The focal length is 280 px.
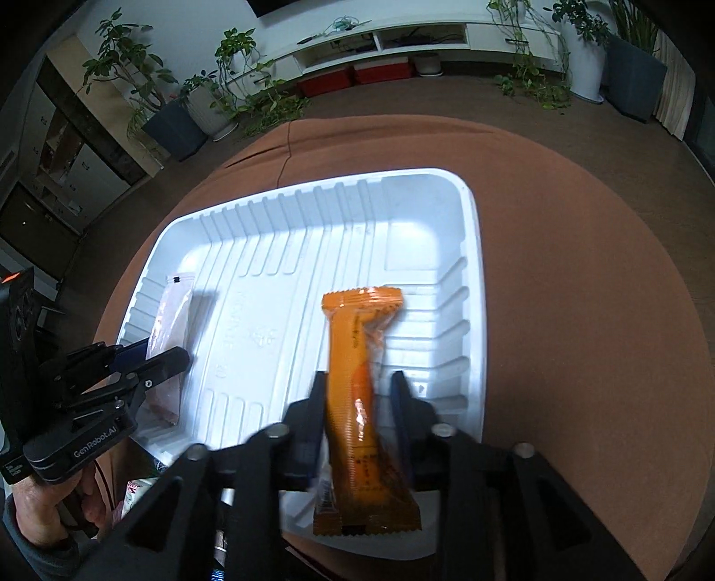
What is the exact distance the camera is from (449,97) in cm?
103.4

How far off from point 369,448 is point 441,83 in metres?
1.761

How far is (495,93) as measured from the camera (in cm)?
96.7

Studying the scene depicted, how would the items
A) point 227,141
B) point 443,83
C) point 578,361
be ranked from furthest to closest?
1. point 227,141
2. point 443,83
3. point 578,361

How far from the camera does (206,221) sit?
0.204 metres

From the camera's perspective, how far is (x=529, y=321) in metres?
0.134

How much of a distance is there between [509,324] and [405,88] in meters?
1.666

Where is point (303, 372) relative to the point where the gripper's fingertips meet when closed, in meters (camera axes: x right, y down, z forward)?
(-0.034, 0.000, 0.029)

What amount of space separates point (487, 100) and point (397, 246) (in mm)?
1420

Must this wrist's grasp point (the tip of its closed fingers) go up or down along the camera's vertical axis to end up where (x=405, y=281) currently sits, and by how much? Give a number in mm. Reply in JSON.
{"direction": "up", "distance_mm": 54}

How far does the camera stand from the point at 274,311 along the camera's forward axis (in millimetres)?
180

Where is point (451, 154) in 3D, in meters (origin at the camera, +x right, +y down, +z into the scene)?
(0.080, -0.135, 0.198)

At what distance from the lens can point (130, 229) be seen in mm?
1669

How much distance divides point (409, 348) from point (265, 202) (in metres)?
0.144

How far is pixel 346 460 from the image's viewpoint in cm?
9.6

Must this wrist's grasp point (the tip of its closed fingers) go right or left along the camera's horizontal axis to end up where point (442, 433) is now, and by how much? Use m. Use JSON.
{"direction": "right", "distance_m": 0.025}

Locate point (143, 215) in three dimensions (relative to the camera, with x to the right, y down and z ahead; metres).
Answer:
(-1.803, -0.804, 1.660)

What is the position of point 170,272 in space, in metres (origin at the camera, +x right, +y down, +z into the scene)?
(-0.188, -0.038, 0.223)

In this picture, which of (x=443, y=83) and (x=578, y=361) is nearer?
(x=578, y=361)

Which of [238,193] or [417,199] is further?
[238,193]

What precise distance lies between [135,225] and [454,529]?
2.605 m

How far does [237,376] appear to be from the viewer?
0.558 ft

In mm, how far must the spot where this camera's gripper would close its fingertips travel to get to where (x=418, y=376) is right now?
32

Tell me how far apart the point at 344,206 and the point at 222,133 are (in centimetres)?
226.1

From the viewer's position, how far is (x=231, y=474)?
0.063 meters

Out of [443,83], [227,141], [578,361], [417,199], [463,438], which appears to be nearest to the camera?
[463,438]
